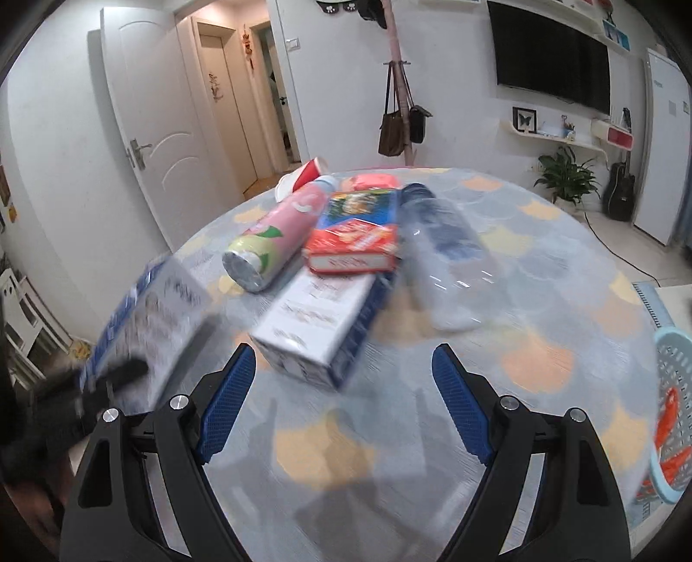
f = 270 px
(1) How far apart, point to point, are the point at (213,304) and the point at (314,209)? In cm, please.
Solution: 14.0
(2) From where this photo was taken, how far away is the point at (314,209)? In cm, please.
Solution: 26.9
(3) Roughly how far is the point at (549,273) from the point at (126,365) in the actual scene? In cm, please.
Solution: 33.7
